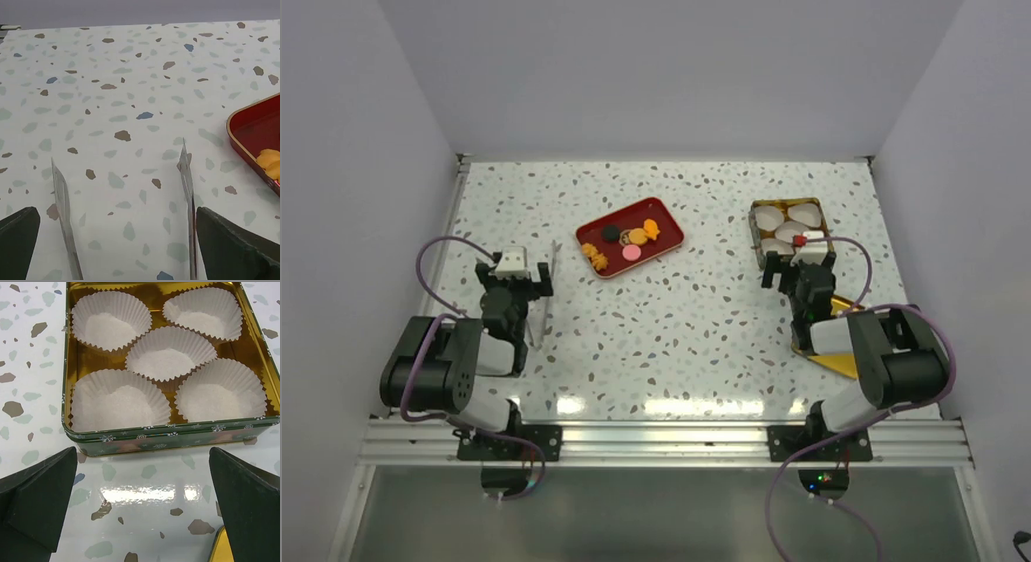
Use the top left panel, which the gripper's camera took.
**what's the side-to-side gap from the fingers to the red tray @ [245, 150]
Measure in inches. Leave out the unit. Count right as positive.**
4.5

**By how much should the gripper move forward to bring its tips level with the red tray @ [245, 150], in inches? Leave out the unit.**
3.8

